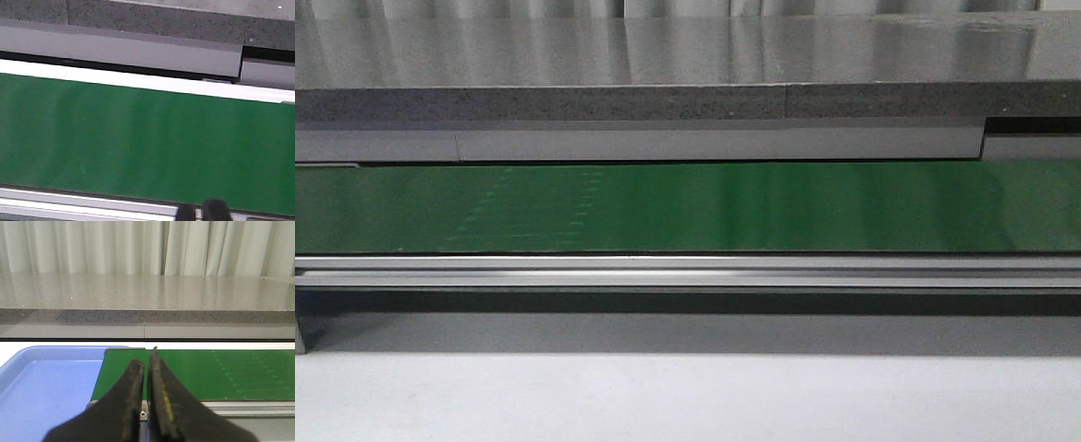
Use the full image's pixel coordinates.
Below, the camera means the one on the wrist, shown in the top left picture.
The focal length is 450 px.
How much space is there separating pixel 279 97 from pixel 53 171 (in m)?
0.343

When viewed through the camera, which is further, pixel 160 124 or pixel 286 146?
pixel 160 124

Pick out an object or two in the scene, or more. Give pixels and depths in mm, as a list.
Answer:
- green conveyor belt (135, 143): 332 mm

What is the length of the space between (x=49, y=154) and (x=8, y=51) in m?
0.345

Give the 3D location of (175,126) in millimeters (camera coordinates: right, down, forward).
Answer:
(22, 13, 353)

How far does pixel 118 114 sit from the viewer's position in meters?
0.368

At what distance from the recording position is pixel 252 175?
0.301 meters

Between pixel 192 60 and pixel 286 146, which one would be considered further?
pixel 192 60

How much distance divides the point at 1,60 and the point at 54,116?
0.937 ft

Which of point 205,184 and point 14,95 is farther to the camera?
point 14,95

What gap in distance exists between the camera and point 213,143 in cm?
33.4

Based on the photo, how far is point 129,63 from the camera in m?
0.605

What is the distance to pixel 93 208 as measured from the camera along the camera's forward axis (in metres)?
0.288

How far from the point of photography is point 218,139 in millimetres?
339

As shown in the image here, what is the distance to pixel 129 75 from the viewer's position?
59.3cm

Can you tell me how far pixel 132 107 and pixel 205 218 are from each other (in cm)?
28.0

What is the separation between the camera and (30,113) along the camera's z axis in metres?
0.364

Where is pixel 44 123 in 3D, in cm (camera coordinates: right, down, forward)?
(-7.6, 1.0, 35.2)
